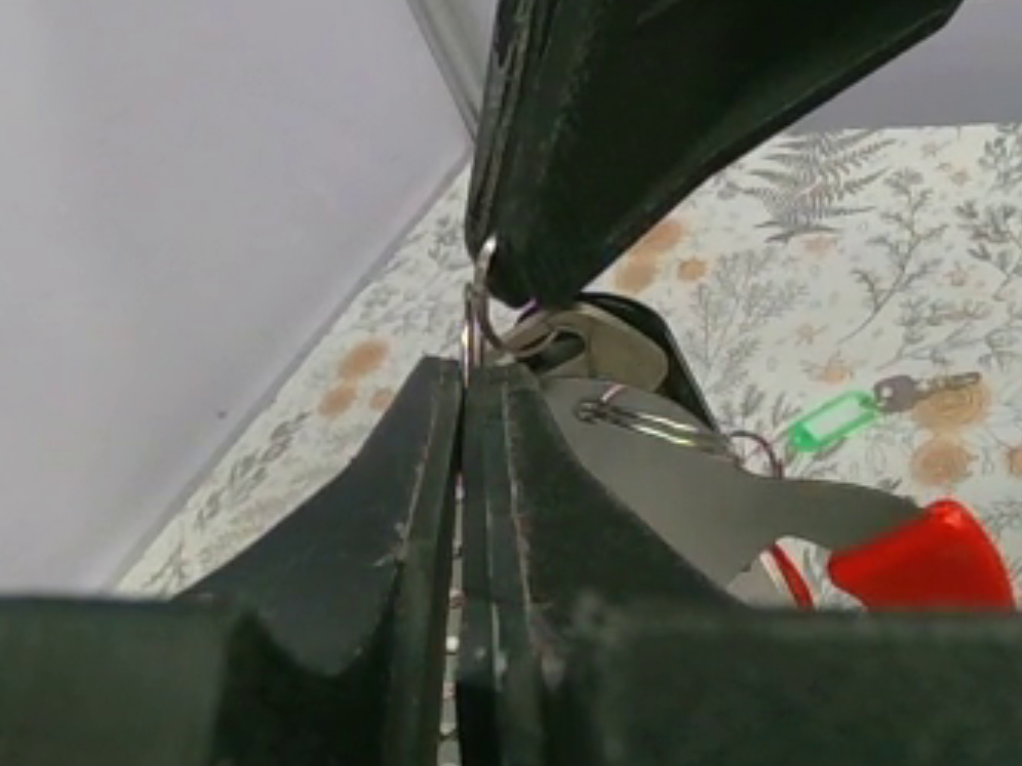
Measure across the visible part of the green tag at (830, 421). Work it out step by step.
Real span: about 4.7 cm
Edges: (793, 442), (872, 400)
Span in pixels = sqrt((872 - 793)^2 + (442 - 400)^2) = 89 px
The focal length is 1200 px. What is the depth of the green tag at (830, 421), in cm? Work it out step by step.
Depth = focal length * real span / span in pixels = 1200 * 4.7 / 89 = 63.4 cm
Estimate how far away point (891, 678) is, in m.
0.032
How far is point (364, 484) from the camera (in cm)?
10.1
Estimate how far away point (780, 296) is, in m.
0.719
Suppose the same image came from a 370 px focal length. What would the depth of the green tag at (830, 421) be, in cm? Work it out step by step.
Depth = focal length * real span / span in pixels = 370 * 4.7 / 89 = 19.5 cm
